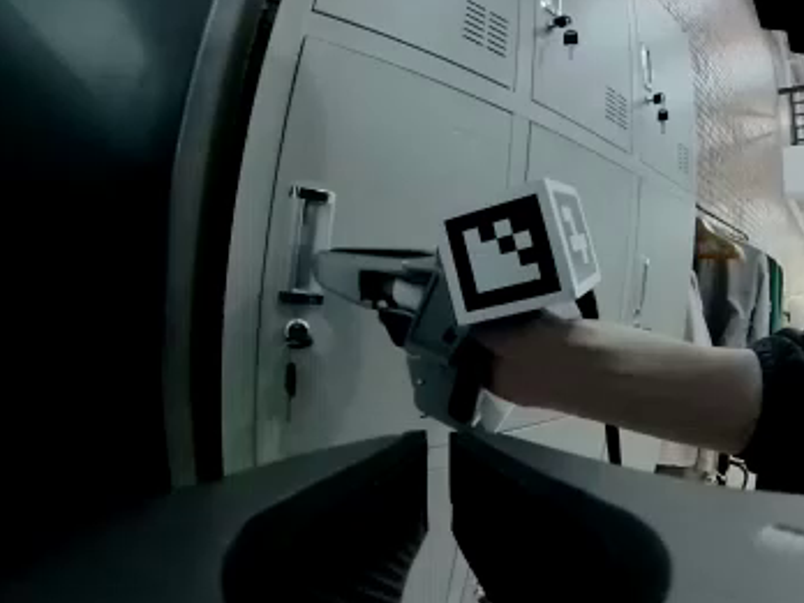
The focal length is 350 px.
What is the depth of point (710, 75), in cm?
183.9
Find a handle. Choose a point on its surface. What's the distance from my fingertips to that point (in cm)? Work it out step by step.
Where the fingertips would meet: pixel (464, 429), depth ≈ 11.0 cm
Handle: pixel (308, 220), depth ≈ 30.7 cm
Forward = object depth - fingertip depth = 30.7 - 11.0 = 19.7 cm
Right of the fingertips ≈ -13.0 cm
Down from the fingertips ≈ -9.8 cm
Distance = sqrt(forward^2 + right^2 + down^2) = sqrt(19.7^2 + (-13.0)^2 + (-9.8)^2) = 25.6 cm
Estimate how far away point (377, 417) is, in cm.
35.5
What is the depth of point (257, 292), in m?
0.29
